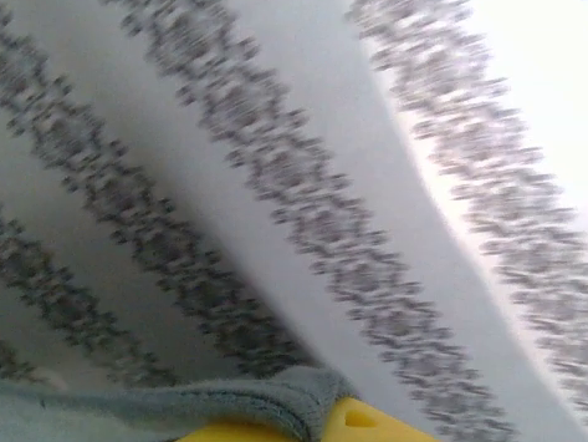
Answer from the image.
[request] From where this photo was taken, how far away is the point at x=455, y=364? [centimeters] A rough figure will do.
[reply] About 46 cm
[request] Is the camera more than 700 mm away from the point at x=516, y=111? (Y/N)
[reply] N
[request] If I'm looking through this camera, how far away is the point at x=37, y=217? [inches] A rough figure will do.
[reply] About 17 in
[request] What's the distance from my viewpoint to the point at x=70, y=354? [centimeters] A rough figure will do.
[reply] About 51 cm
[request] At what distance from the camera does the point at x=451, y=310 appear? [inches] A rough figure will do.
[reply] About 17 in
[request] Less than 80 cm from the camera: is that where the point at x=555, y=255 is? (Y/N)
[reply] Y
